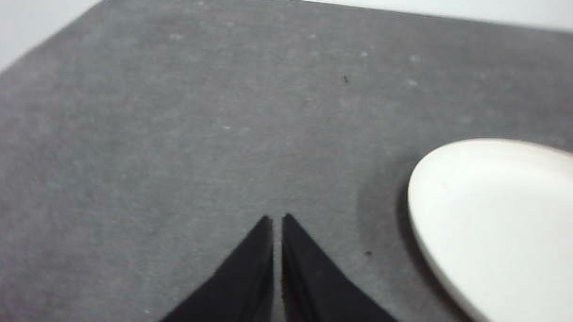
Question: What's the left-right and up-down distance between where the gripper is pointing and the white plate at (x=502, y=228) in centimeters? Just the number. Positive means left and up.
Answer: (-15.6, -10.3)

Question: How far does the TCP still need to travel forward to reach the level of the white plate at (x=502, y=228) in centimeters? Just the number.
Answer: 15.2

